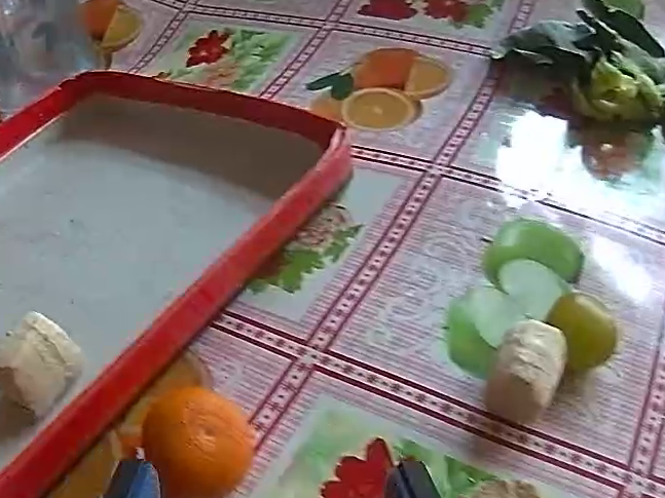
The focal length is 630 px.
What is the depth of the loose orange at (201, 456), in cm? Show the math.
Physical span ≈ 3.6 cm
Edge pixels: (162, 392), (225, 495)
Span in pixels = sqrt((225 - 162)^2 + (495 - 392)^2) = 121 px
Distance = focal length * physical span / span in pixels = 630 * 3.6 / 121 = 18.7 cm
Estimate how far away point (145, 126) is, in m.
0.354
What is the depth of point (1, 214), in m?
0.330
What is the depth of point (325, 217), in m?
0.284
